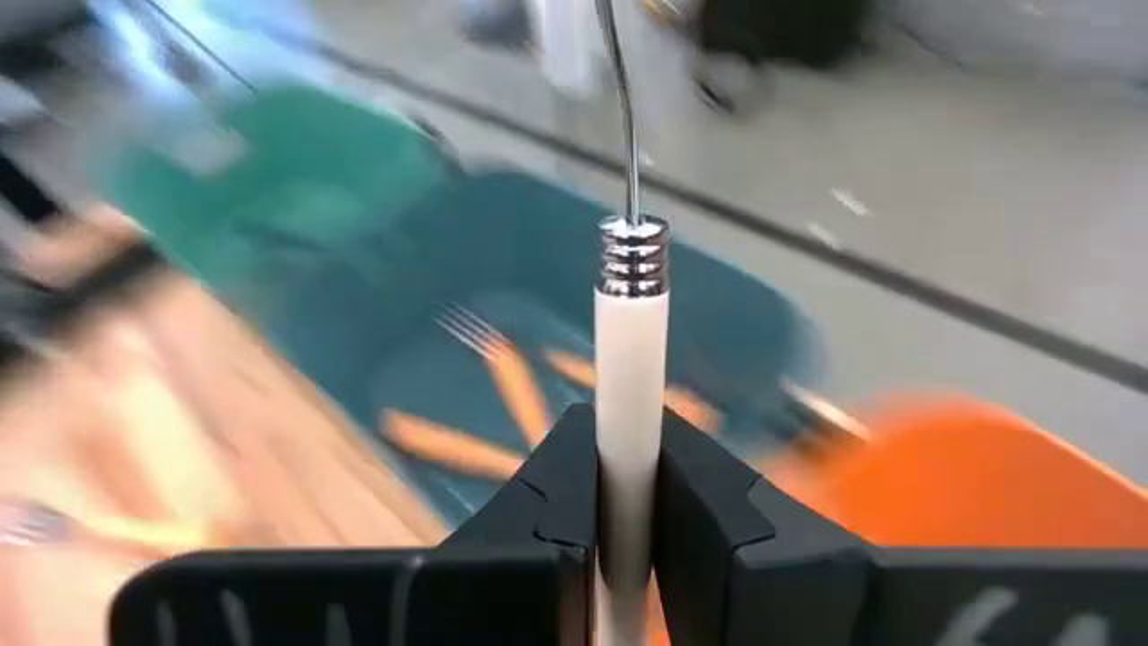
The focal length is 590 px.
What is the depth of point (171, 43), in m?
2.905
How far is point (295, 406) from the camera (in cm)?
43.7
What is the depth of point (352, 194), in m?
0.579
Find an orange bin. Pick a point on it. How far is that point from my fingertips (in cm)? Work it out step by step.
Where the fingertips would meet: at (624, 423), depth ≈ 10.9 cm
Orange bin: at (958, 478), depth ≈ 24.7 cm
Ahead = object depth - fingertip depth = 24.7 - 10.9 = 13.8 cm
Right of the fingertips ≈ 15.7 cm
Down from the fingertips ≈ 4.7 cm
Distance = sqrt(ahead^2 + right^2 + down^2) = sqrt(13.8^2 + 15.7^2 + 4.7^2) = 21.4 cm
